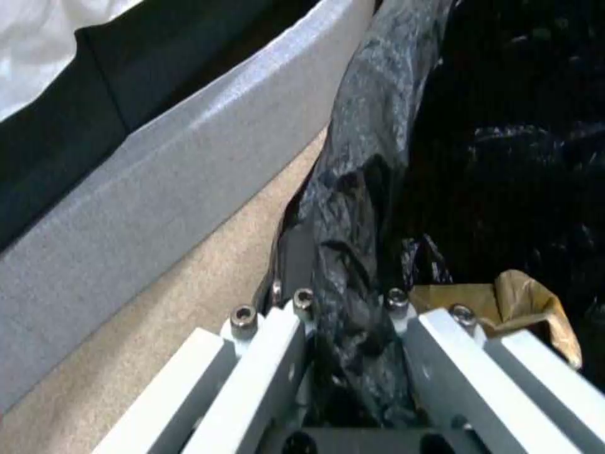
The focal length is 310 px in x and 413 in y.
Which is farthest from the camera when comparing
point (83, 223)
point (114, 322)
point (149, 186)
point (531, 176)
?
point (114, 322)

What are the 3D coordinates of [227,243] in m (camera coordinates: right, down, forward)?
(-0.135, 0.025, 0.548)

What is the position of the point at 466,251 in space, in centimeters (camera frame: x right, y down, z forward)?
(12.3, 1.6, 22.9)

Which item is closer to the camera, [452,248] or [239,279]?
[452,248]

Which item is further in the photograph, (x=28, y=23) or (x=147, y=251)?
(x=147, y=251)

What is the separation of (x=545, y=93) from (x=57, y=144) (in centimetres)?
43.6

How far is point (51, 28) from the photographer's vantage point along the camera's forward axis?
0.862ft

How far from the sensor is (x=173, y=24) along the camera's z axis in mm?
384

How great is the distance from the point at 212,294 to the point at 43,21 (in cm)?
33.3

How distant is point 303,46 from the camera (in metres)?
0.535

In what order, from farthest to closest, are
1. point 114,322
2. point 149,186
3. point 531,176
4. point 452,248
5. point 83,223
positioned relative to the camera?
point 114,322 > point 149,186 > point 83,223 > point 452,248 > point 531,176

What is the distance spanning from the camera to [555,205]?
0.666ft

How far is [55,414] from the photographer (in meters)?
0.416

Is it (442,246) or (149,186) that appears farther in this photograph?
(149,186)

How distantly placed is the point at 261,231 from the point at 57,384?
346 millimetres

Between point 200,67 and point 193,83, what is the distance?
20mm

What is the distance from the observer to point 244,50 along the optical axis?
0.489 metres

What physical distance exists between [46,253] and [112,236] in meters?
0.073

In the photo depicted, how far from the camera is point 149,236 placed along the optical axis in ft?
1.509

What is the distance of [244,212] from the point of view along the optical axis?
1.901 ft

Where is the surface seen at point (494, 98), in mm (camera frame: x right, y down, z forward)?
(115, -57, 183)

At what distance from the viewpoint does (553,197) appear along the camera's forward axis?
201 millimetres

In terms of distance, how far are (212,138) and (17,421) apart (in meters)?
0.394
